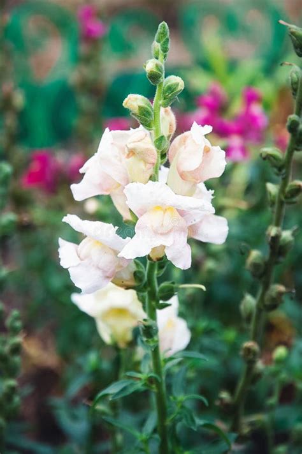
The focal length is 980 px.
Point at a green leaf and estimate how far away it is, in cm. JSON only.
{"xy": [112, 389], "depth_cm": 43.0}
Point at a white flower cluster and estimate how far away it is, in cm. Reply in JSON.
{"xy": [152, 226], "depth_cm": 39.7}
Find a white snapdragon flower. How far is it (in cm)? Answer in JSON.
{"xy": [162, 222], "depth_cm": 39.7}
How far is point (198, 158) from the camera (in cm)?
40.6
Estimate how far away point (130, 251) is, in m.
0.39
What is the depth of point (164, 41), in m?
0.41
